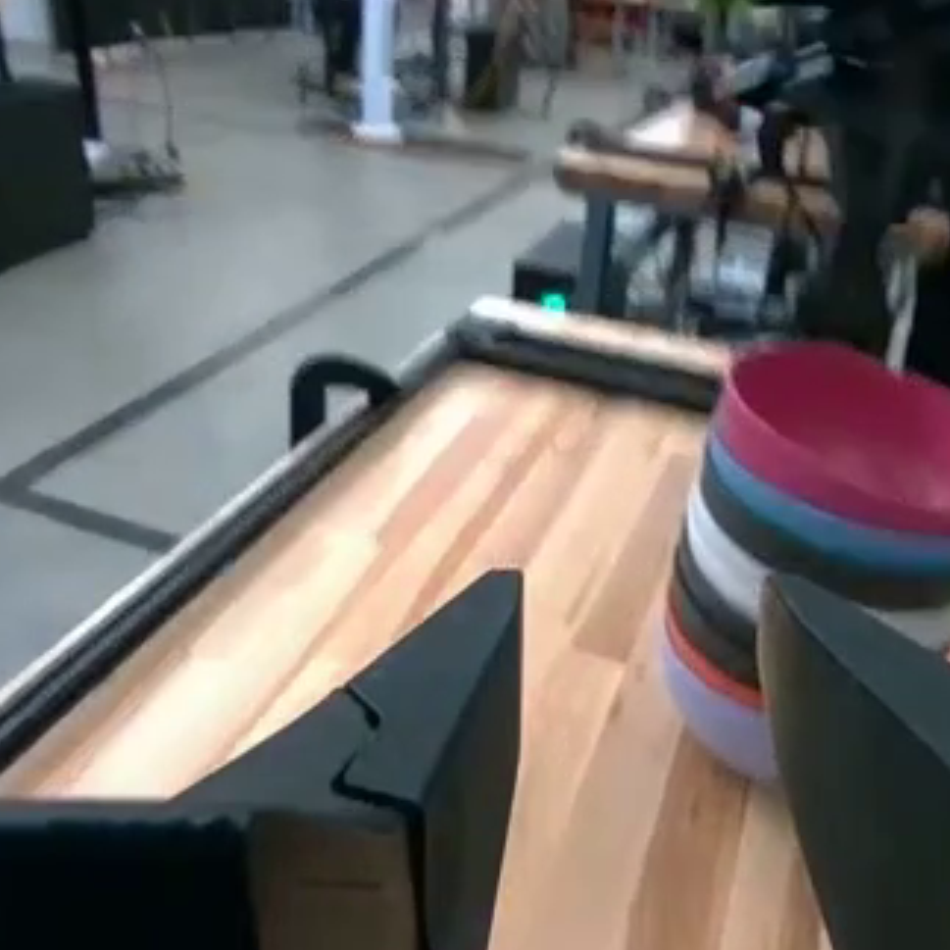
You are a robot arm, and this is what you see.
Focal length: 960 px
Question: how much further does the gripper need to advance to be level with the red bowl at [863, 436]
[cm]
Answer: 37.0

Question: How far across, left or right, is the red bowl at [863, 436] from the jaws? [cm] Count right as positive.
Answer: 13.9

